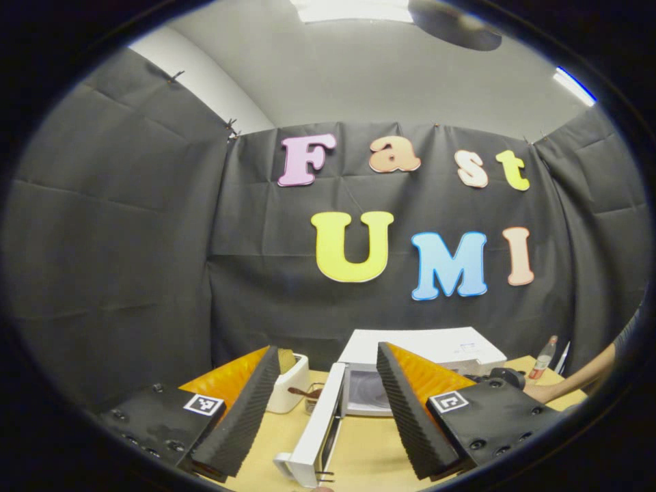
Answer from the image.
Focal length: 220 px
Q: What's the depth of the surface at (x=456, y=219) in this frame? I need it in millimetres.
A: 873 millimetres.
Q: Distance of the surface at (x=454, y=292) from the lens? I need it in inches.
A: 31.9 inches.
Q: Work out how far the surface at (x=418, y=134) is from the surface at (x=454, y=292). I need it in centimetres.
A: 94.5 centimetres.
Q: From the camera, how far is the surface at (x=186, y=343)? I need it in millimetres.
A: 689 millimetres.
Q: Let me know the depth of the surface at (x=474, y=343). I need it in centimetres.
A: 46.2 centimetres.
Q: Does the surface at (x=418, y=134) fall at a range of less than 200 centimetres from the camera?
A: Yes.
